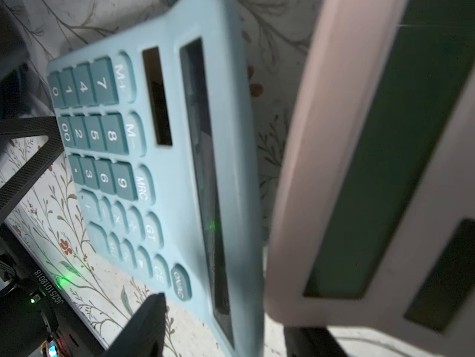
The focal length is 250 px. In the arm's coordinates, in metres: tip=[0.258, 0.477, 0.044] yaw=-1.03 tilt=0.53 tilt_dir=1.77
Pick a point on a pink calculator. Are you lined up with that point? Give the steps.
Pink calculator: pixel (439, 141)
Spot straight below the gripper: (260, 259)
Error right in the picture ≈ 0.051 m
Error up in the picture ≈ 0.065 m
Picture right, in the arm's axes = (cos(yaw), sin(yaw)) = (cos(-1.03), sin(-1.03)) = (0.515, -0.857)
Picture up, in the arm's axes = (-sin(yaw), cos(yaw)) = (0.857, 0.515)
Move = error right * picture right + error up * picture up = 0.051 * (0.515, -0.857) + 0.065 * (0.857, 0.515) = (0.082, -0.010) m
Goal = tip + move = (0.258, 0.477) + (0.082, -0.010) = (0.340, 0.467) m
Length of the move = sqrt(0.082^2 + (-0.010)^2) = 0.083 m
Lined up (within 0.02 m)? 0.083 >= 0.02, so no
